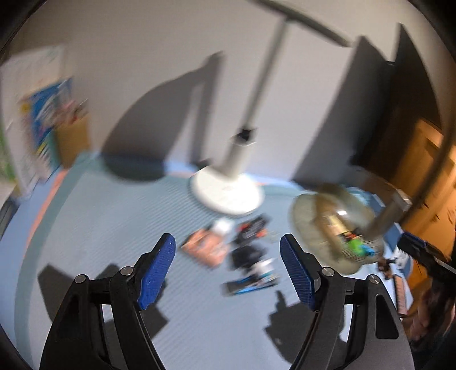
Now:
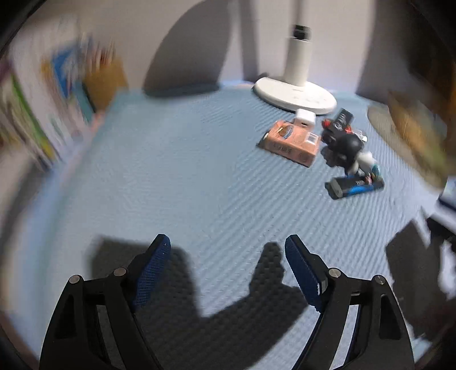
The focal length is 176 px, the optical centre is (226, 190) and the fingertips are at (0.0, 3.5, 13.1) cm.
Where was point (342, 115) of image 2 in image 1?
[258, 222]
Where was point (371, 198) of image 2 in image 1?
[260, 294]
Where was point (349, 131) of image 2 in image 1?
[259, 236]
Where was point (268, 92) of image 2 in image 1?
[202, 189]
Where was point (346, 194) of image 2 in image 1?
[237, 293]
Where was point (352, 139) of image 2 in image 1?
[251, 253]
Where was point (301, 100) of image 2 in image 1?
[228, 201]
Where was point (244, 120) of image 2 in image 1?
[175, 218]
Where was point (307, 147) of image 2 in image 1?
[212, 258]
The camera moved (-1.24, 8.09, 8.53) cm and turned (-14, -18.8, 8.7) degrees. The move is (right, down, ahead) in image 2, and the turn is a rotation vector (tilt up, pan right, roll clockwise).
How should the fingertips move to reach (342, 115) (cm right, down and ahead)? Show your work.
Same point in image 1: (258, 222)
Lens distortion: too large to triangulate
Depth by eye ≈ 20.5 cm
Right of the camera ≈ 17.7 cm
Down from the camera ≈ -11.4 cm
Offset = (right, down, depth) − fingertips = (17.7, -11.4, 20.5) − (0.0, 3.5, 13.1) = (17.7, -14.9, 7.4) cm
Between the fingers? no
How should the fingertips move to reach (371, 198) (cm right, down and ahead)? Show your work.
Same point in image 1: (260, 294)
Lens distortion: too large to triangulate
Depth by eye ≈ 15.0 cm
Right of the camera ≈ 16.6 cm
Down from the camera ≈ 0.9 cm
Offset = (right, down, depth) − fingertips = (16.6, 0.9, 15.0) − (0.0, 3.5, 13.1) = (16.6, -2.6, 1.9) cm
Between the fingers? no
